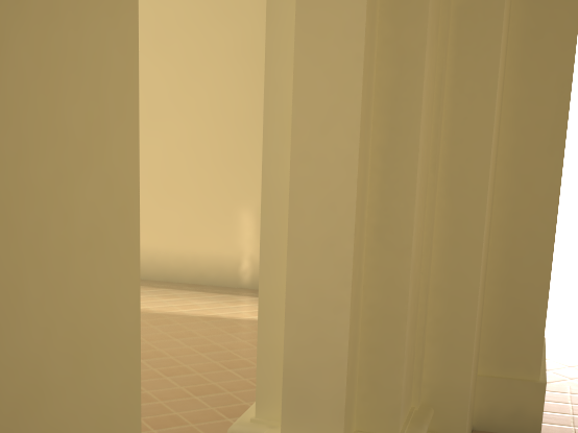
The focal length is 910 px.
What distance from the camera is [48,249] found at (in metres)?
0.51

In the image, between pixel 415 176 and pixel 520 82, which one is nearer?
pixel 415 176

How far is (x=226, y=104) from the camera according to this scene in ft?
38.4

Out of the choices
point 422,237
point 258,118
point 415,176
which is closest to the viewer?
point 415,176

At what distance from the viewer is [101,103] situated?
57 cm

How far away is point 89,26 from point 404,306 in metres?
4.54

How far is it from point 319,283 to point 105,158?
4188 mm

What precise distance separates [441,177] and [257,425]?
1.87m

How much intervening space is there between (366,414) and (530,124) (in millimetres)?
2511

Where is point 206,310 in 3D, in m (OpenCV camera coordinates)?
(-0.95, 1.08, 10.48)

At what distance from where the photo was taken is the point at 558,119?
638cm

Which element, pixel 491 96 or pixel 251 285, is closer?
pixel 491 96

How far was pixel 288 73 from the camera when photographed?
16.5 ft

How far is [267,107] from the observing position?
16.7 feet

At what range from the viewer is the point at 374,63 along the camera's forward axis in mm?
4853

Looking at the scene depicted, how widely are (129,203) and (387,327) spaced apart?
14.8ft

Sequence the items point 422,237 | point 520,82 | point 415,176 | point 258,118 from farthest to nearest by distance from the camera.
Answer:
1. point 258,118
2. point 520,82
3. point 422,237
4. point 415,176

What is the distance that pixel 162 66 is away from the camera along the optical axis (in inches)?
467

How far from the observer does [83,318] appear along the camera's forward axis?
556 mm

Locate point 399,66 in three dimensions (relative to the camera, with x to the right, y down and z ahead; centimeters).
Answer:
(57, -76, 488)

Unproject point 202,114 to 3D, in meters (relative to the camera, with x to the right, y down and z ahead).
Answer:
(-1.07, -1.25, 11.78)

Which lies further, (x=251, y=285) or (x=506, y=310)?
(x=251, y=285)

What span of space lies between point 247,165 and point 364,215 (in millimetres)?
6872
